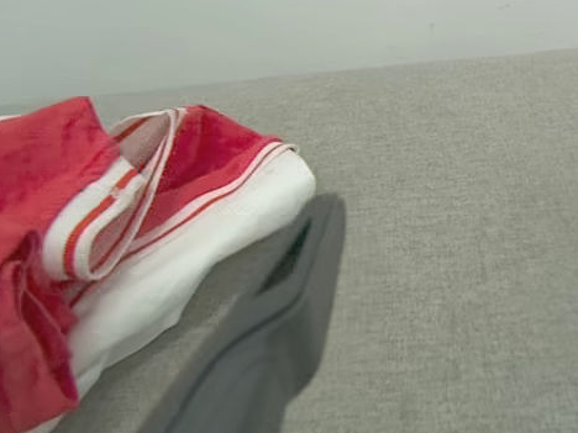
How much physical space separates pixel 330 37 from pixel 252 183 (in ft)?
1.19

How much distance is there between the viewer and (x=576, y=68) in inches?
14.29

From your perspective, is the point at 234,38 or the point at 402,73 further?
the point at 234,38

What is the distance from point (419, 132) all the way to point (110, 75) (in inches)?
16.89

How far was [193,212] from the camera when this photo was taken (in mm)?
267

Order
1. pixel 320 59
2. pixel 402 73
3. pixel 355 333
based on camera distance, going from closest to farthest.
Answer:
pixel 355 333 < pixel 402 73 < pixel 320 59

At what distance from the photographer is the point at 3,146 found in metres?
0.26

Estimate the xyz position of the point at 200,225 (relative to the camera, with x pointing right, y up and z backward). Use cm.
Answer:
(-3.3, -0.3, -25.7)

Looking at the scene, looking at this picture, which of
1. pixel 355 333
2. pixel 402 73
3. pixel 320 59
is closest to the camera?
pixel 355 333

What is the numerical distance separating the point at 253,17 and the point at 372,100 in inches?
10.39

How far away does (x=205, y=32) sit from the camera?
615 mm

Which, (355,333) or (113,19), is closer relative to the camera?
(355,333)

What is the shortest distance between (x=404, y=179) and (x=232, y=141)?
8.3 centimetres

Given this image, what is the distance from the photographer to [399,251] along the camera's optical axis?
25.2 cm

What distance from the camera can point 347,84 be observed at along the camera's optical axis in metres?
0.41

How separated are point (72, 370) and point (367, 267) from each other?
0.11m

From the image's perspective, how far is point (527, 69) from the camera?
1.227 ft

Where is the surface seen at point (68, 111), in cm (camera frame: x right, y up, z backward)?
(-8.6, 4.3, -27.3)

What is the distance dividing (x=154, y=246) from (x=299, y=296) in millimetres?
170

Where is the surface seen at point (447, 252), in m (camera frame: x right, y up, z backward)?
(0.064, -0.015, -0.244)

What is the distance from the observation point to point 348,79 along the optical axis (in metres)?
0.42

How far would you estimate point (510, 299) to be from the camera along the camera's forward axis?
0.22m

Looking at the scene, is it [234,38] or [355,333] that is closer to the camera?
[355,333]
